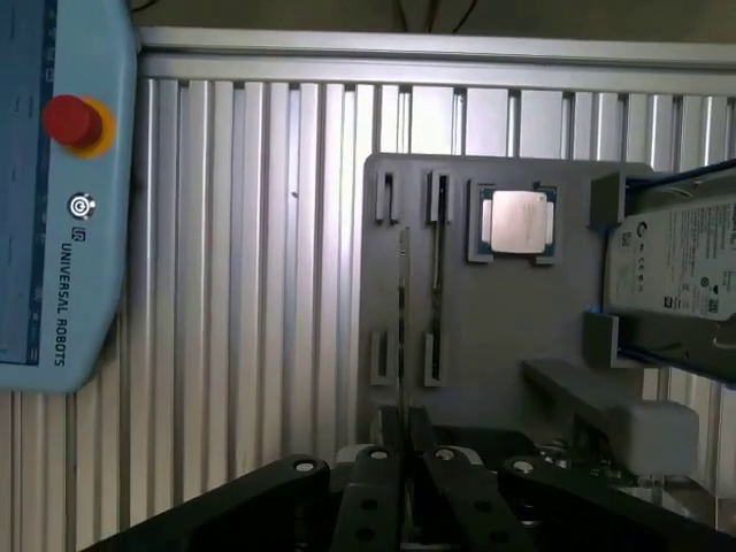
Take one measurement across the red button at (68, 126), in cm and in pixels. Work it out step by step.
True size ≈ 2.7 cm
Opposite edges: (60, 141), (84, 102)
Size in pixels = √((84 − 60)² + (141 − 102)²) = 46 px
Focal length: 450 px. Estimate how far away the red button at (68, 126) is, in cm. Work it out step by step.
Depth = focal length × true size ÷ size in pixels = 450 × 2.7 ÷ 46 = 26.4 cm
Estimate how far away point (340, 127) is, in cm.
32.8
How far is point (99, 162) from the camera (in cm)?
28.2
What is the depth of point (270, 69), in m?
0.324
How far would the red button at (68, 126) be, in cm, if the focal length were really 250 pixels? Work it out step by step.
Depth = focal length × true size ÷ size in pixels = 250 × 2.7 ÷ 46 = 14.7 cm
